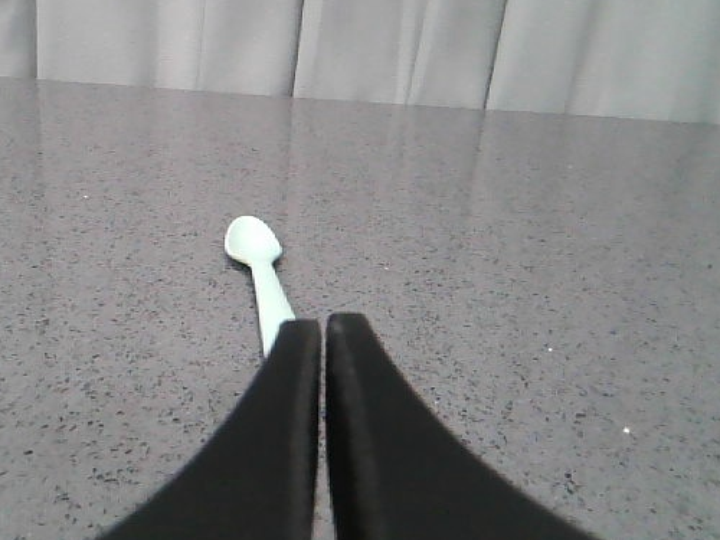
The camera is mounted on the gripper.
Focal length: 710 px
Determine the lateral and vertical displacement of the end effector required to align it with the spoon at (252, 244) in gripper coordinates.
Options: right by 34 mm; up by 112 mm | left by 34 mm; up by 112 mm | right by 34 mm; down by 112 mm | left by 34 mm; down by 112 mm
left by 34 mm; down by 112 mm
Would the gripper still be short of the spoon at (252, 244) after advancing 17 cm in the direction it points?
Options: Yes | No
Yes
